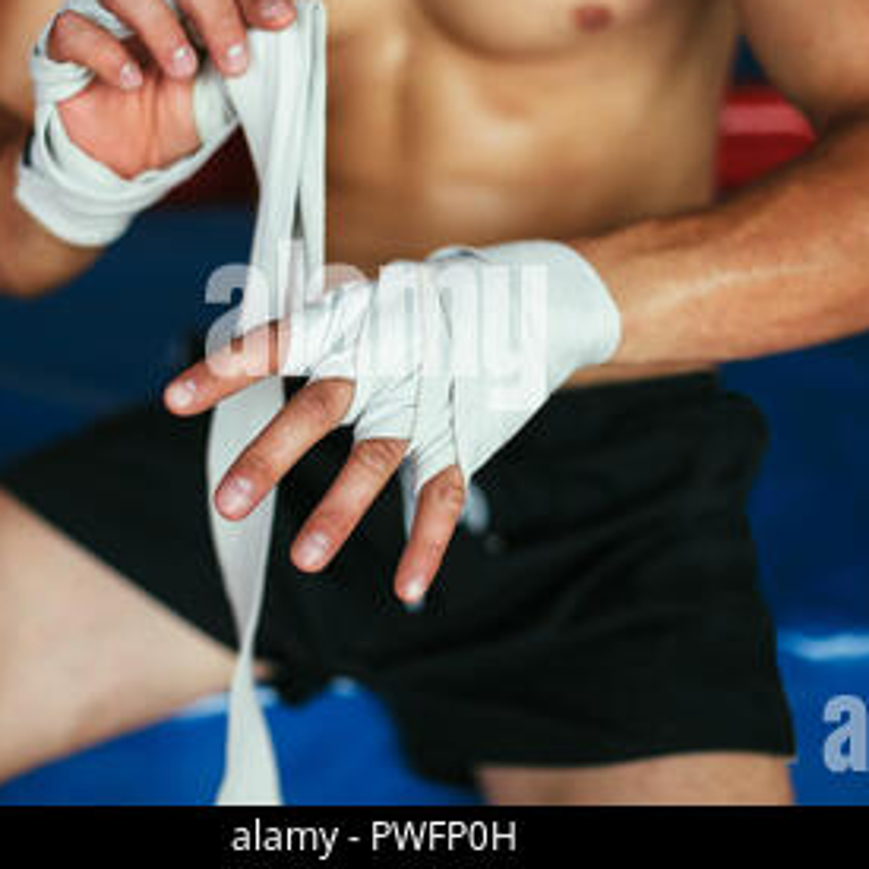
Input: Check whether the width of the boxing hand wrap at pixel (456,346) is under 4 cm. Write 1 for yes and 0 for no.
Output: 0
Input: Give an estimate of the overall length of the boxing hand wrap at pixel (456,346). Answer in cm. Digits only.
Output: 15.4
